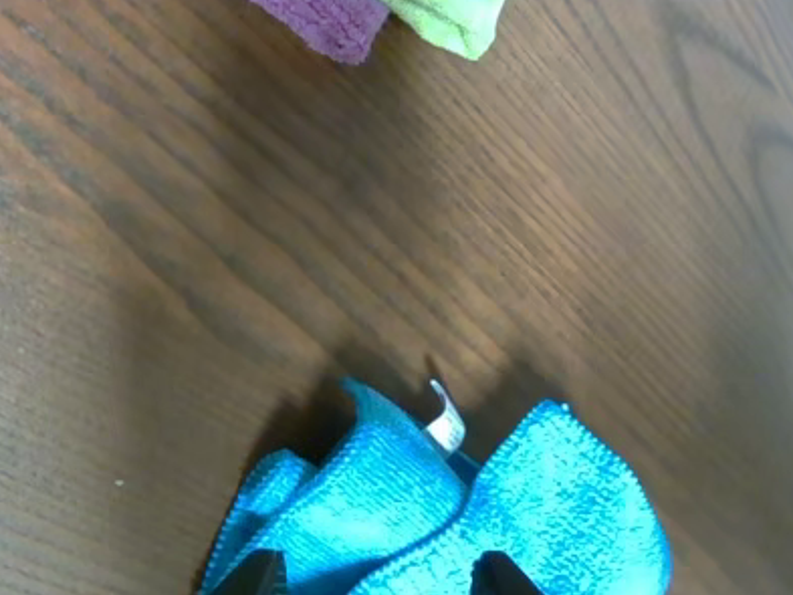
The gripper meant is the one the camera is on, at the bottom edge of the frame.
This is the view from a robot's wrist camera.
What is the separation between the fingertips and the cloth at (x=382, y=527), in centimeters?

about 10.5 centimetres

